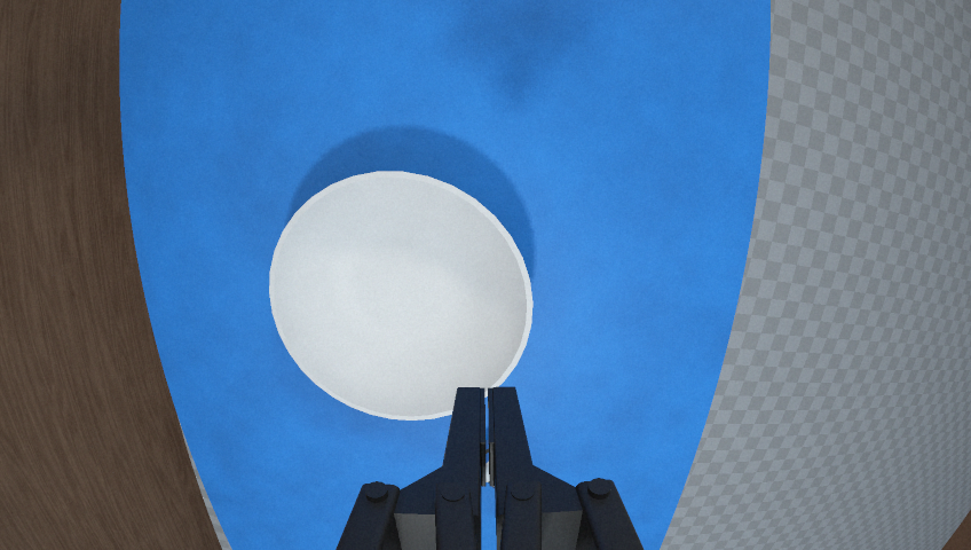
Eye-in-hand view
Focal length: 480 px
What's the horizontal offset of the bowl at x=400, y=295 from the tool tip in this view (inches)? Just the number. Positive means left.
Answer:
1.9
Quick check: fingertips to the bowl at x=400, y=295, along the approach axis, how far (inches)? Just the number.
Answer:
5.7
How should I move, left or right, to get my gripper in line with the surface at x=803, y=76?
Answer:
right
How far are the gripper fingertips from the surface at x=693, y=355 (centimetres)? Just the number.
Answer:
20.7
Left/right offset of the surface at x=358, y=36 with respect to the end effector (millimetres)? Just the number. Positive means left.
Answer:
66
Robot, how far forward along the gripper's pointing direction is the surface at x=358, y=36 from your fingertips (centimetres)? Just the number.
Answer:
15.3
